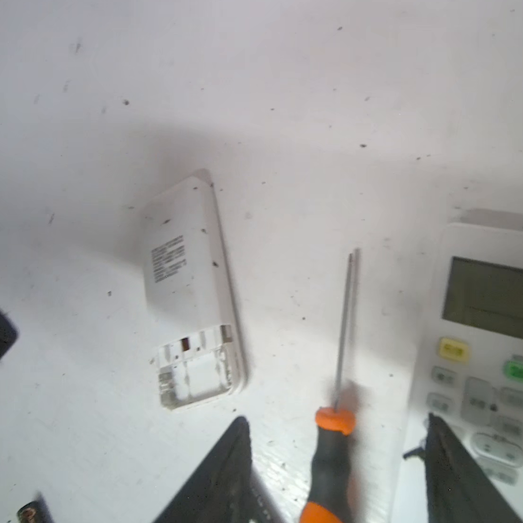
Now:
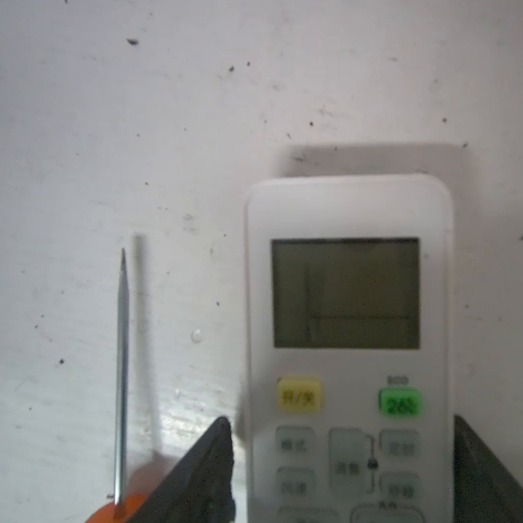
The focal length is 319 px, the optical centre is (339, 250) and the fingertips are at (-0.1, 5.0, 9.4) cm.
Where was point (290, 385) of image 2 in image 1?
[449, 341]
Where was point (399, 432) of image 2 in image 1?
[515, 391]
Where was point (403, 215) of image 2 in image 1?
out of view
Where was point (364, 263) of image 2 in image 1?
[508, 282]
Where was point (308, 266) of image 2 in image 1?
[472, 277]
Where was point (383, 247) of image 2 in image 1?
out of view
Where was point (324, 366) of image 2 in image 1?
[471, 337]
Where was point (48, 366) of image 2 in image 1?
[295, 321]
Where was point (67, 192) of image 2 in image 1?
[319, 223]
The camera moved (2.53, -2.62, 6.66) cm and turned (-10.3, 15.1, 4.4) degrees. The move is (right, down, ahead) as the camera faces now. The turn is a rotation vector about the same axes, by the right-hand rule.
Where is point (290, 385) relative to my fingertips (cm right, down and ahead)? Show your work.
In image 1: (449, 341)
Lens distortion: small
Corrected for the turn = (449, 341) rotated by (10.3, -15.1, -4.4) degrees = (363, 273)
Shift in y = 273 - 385 = -112 px
Pixels from centre = 273 - 250 = 23 px
Depth = (focal length * move down - pixels from centre * move ahead) / shift = (319 * (-2.62) - 23 * 6.66) / (-112) = (-835.78 - 153.18) / (-112) = -988.96 / (-112) = 8.8 cm
Right of the camera ≈ -1.4 cm
Down from the camera ≈ 3.5 cm
Offset = (right, down, depth) - fingertips = (-1.4, 3.5, 8.8) - (-0.1, 5.0, 9.4) = (-1.3, -1.5, -0.6) cm
If I closed now, would that point be between the fingertips? maybe
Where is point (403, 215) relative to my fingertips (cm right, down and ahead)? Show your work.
In image 1: out of view, so can't triangulate
Estimated depth ≈ 7.9 cm
Right of the camera = (x - centre x) * depth / focal length = (403 - 339) * 7.9 / 319 = 1.6 cm
Down from the camera = (y - centre y) * depth / focal length = (215 - 250) * 7.9 / 319 = -0.9 cm
Offset = (right, down, depth) - fingertips = (1.6, -0.9, 7.9) - (-0.1, 5.0, 9.4) = (1.7, -5.9, -1.5) cm
If I closed now, would that point be between the fingertips? no
